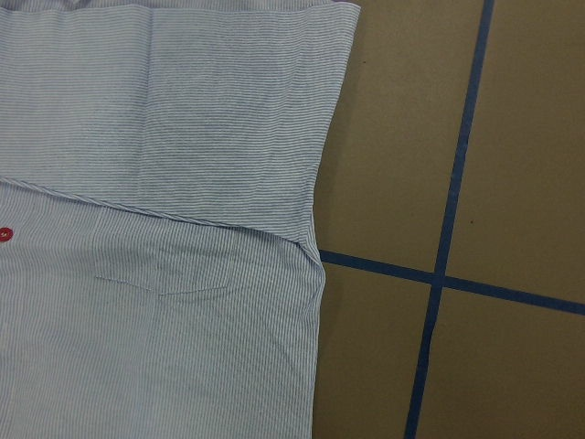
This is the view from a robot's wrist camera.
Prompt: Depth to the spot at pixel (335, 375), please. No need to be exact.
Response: approx. 0.36 metres

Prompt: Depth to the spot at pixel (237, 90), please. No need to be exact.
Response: approx. 0.37 metres

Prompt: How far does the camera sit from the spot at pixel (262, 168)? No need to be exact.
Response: approx. 0.37 metres

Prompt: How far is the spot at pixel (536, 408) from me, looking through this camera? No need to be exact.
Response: approx. 0.37 metres

